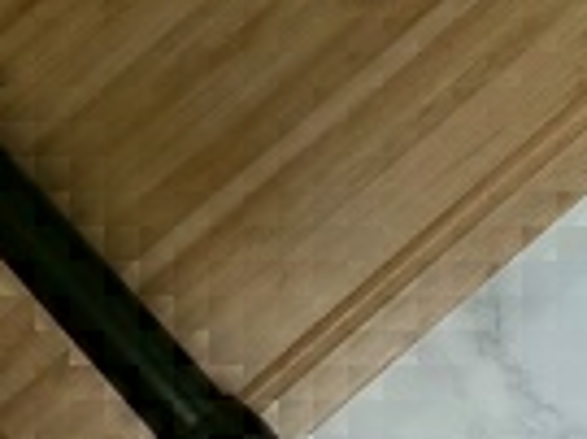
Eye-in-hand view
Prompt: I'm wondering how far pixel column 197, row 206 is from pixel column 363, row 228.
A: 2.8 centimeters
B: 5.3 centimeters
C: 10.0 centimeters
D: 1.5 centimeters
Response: B

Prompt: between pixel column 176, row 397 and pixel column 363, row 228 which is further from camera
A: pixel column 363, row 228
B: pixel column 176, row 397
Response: A

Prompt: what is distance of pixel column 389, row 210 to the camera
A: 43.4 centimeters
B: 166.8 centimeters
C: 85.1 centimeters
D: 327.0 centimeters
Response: A

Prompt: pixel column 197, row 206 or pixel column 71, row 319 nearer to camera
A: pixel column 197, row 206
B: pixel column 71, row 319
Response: B

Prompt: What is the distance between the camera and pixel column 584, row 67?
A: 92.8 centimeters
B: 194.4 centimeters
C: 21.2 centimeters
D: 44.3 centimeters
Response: D

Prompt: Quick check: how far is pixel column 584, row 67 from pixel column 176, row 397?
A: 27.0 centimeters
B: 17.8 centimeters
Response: B

